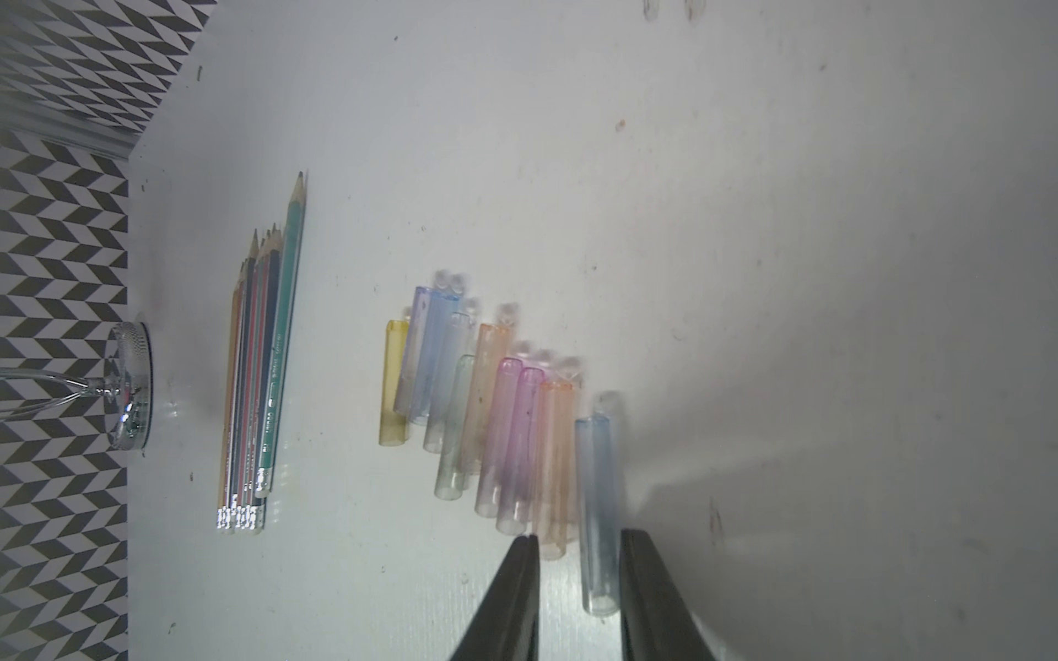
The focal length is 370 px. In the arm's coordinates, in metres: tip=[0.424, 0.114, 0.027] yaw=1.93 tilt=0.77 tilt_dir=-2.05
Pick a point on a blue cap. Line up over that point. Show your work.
Blue cap: pixel (597, 503)
Where the gripper would land: (584, 539)
Error right in the picture ≈ 0.006 m
Error up in the picture ≈ 0.011 m
Picture right, in the arm's axes = (cos(yaw), sin(yaw)) = (cos(1.93), sin(1.93)) = (-0.352, 0.936)
Picture up, in the arm's axes = (-sin(yaw), cos(yaw)) = (-0.936, -0.352)
Move = error right × picture right + error up × picture up = 0.006 × (-0.352, 0.936) + 0.011 × (-0.936, -0.352) = (-0.012, 0.002) m
Goal = tip + move = (0.424, 0.114) + (-0.012, 0.002) = (0.412, 0.116) m
Distance to move = √((-0.012)² + 0.002²) = 0.012 m
Lined up already (within 0.02 m)? 0.012 < 0.02, so yes
